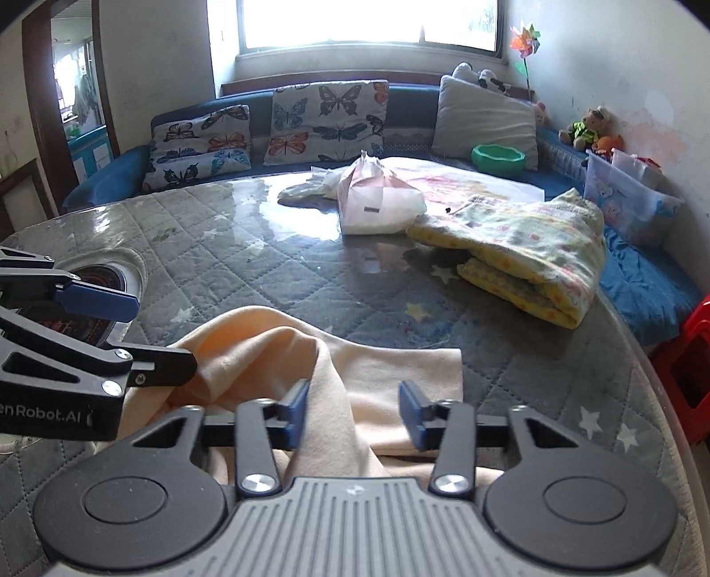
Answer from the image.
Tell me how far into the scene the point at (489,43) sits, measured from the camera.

183.9 cm.

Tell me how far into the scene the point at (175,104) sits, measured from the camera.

151.1 cm.

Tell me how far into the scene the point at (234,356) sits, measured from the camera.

15.3 cm.

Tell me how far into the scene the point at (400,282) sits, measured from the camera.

28.6 cm.

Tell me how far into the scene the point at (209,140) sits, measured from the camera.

146.9 cm.

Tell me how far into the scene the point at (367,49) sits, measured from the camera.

182.1 cm.

